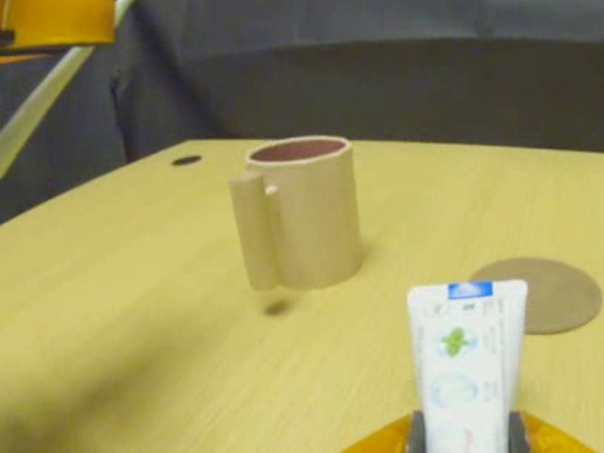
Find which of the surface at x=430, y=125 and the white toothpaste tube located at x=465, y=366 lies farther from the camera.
surface at x=430, y=125
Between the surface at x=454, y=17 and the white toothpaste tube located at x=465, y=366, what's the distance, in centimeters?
61.4
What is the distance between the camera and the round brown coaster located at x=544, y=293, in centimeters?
25.2
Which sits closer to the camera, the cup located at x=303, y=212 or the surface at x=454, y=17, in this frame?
cup located at x=303, y=212
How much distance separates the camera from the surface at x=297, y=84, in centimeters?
74.1
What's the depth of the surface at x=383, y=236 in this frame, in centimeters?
37.3
